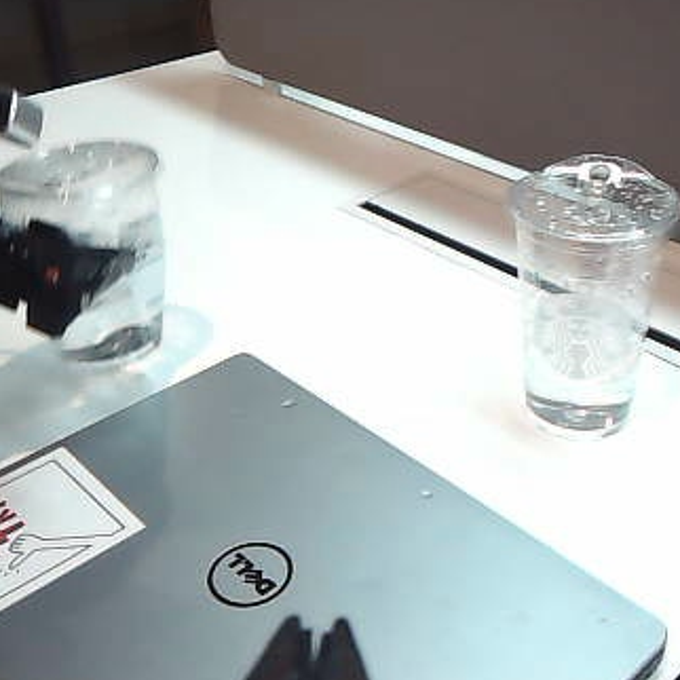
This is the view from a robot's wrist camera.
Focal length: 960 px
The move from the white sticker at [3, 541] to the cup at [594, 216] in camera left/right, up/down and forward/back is 30.3 centimeters right, 16.6 centimeters up and 2.7 centimeters forward.
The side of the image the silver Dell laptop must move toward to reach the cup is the right.
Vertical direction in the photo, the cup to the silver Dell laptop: down.
